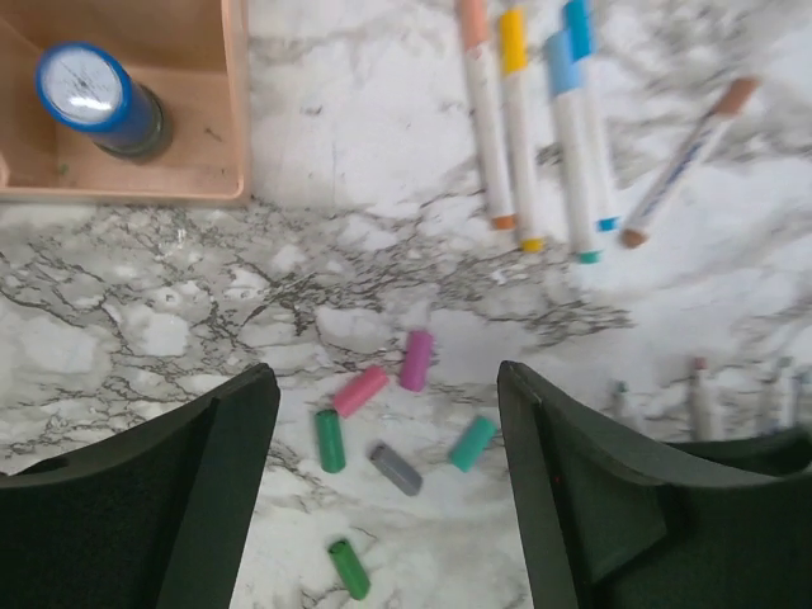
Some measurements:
**Question:** Asked which side of the brown cap near x=742, y=88 the pink cap near x=373, y=379 is on, which answer would be the truth, left or right?
**Answer:** Left

**Question:** In the camera view, does sliding the pink cap near x=373, y=379 toward the brown cap near x=742, y=88 mean moving it left or right?
**Answer:** Right

